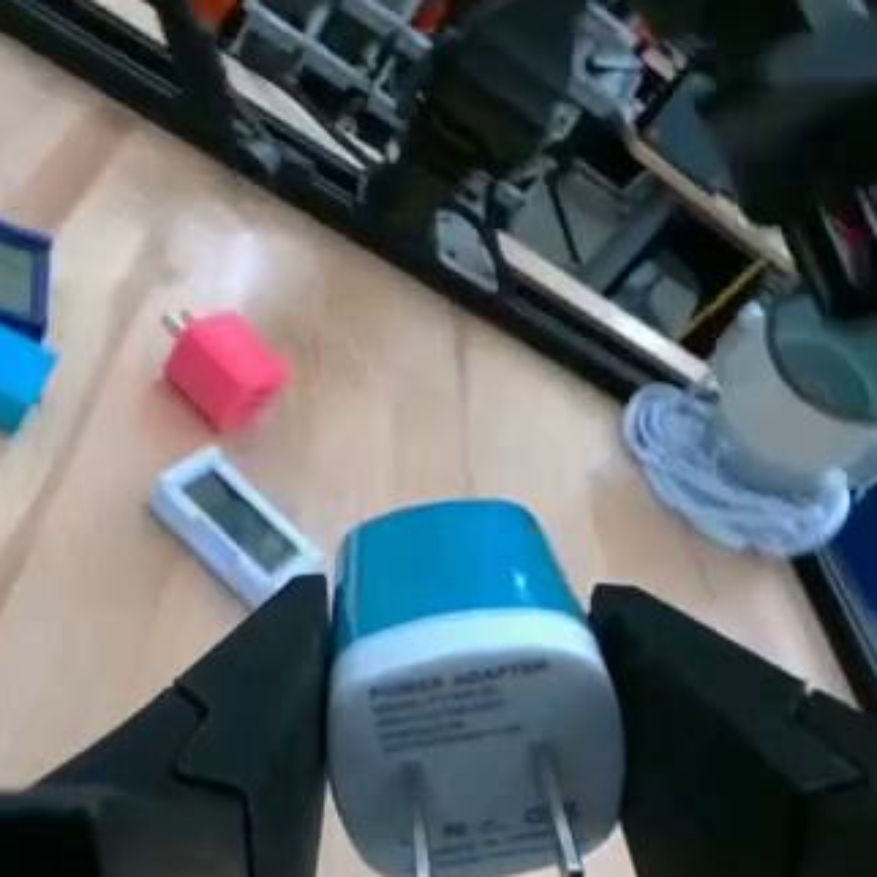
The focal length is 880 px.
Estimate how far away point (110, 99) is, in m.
0.526
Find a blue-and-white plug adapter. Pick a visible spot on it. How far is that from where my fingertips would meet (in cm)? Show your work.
Where the fingertips would meet: pixel (456, 610), depth ≈ 10.9 cm
Blue-and-white plug adapter: pixel (469, 671), depth ≈ 8.2 cm
Ahead = object depth - fingertip depth = 8.2 - 10.9 = -2.7 cm
Right of the fingertips ≈ -0.1 cm
Down from the fingertips ≈ 0.1 cm
Straight-line distance = √(ahead² + right² + down²) = √((-2.7)² + (-0.1)² + 0.1²) = 2.7 cm
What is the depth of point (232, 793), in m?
0.058
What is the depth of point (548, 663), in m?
0.083
